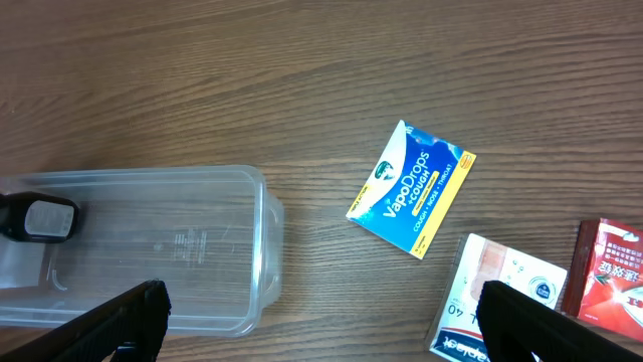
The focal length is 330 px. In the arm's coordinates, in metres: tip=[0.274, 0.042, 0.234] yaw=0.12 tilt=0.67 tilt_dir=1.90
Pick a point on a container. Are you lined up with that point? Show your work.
Container: at (182, 225)
Spot straight below the gripper: (358, 267)
Offset right in the picture ≈ -0.202 m
Offset up in the picture ≈ 0.045 m
Picture right, in the arm's axes = (cos(yaw), sin(yaw)) = (cos(0.12), sin(0.12)) = (0.993, 0.120)
Picture up, in the arm's axes = (-sin(yaw), cos(yaw)) = (-0.120, 0.993)
Move = offset right × picture right + offset up × picture up = -0.202 × (0.993, 0.120) + 0.045 × (-0.120, 0.993) = (-0.206, 0.020) m
Target = tip + move = (0.274, 0.042) + (-0.206, 0.020) = (0.068, 0.062) m
Distance to move = √((-0.206)² + 0.020²) = 0.207 m
Lined up (within 0.02 m)? 0.207 ≥ 0.02, so no
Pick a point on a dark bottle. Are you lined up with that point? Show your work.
Dark bottle: at (38, 215)
Spot straight below the gripper: (358, 267)
Offset right in the picture ≈ -0.338 m
Offset up in the picture ≈ 0.051 m
Picture right, in the arm's axes = (cos(yaw), sin(yaw)) = (cos(0.12), sin(0.12)) = (0.993, 0.120)
Picture up, in the arm's axes = (-sin(yaw), cos(yaw)) = (-0.120, 0.993)
Move = offset right × picture right + offset up × picture up = -0.338 × (0.993, 0.120) + 0.051 × (-0.120, 0.993) = (-0.342, 0.010) m
Target = tip + move = (0.274, 0.042) + (-0.342, 0.010) = (-0.068, 0.052) m
Distance to move = √((-0.342)² + 0.010²) = 0.342 m
Lined up (within 0.02 m)? 0.342 ≥ 0.02, so no
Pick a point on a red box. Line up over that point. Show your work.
Red box: at (604, 296)
Spot straight below the gripper: (358, 267)
Offset right in the picture ≈ 0.200 m
Offset up in the picture ≈ -0.020 m
Picture right, in the arm's axes = (cos(yaw), sin(yaw)) = (cos(0.12), sin(0.12)) = (0.993, 0.120)
Picture up, in the arm's axes = (-sin(yaw), cos(yaw)) = (-0.120, 0.993)
Move = offset right × picture right + offset up × picture up = 0.200 × (0.993, 0.120) + (-0.020) × (-0.120, 0.993) = (0.201, 0.004) m
Target = tip + move = (0.274, 0.042) + (0.201, 0.004) = (0.475, 0.046) m
Distance to move = √(0.201² + 0.004²) = 0.201 m
Already lined up (within 0.02 m)? 0.201 ≥ 0.02, so no
